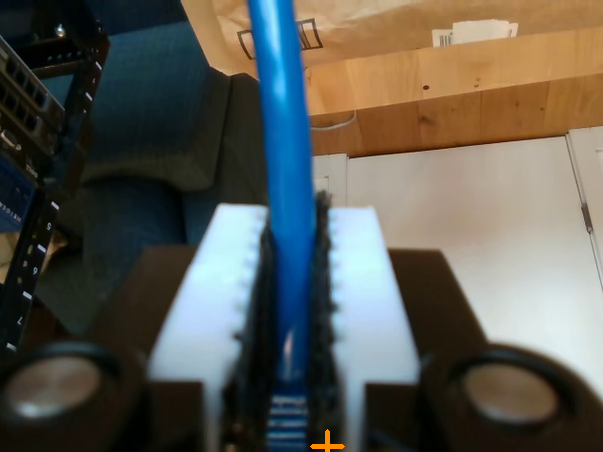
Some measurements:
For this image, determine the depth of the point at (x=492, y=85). Roughly 2.5 feet
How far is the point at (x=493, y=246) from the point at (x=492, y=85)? Roughly 4.5 feet
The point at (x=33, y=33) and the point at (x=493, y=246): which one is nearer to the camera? The point at (x=33, y=33)
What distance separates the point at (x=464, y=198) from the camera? Roughly 7.1 feet
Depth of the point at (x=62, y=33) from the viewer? Roughly 2.1 feet
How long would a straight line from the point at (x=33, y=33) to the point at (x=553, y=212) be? Roughly 6.0 feet
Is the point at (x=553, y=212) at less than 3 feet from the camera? No
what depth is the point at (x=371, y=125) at Roughly 7.5 feet
